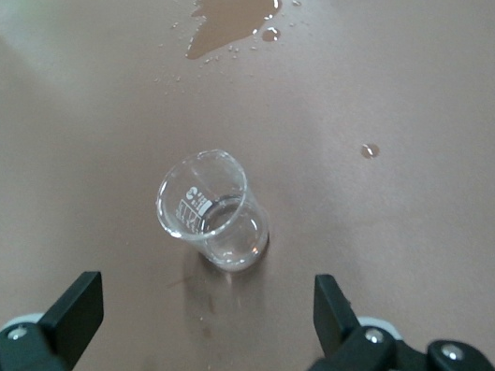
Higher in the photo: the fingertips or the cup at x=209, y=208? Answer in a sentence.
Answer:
In the photo, the cup at x=209, y=208 appears higher than the fingertips.
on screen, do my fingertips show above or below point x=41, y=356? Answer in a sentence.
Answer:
In the photo, the fingertips are above point x=41, y=356.
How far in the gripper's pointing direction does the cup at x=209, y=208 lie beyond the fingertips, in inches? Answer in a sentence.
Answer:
Along the tool axis, the cup at x=209, y=208 sits beyond the tool tip by 2.9 in.
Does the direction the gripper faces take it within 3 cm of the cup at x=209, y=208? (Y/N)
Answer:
Y
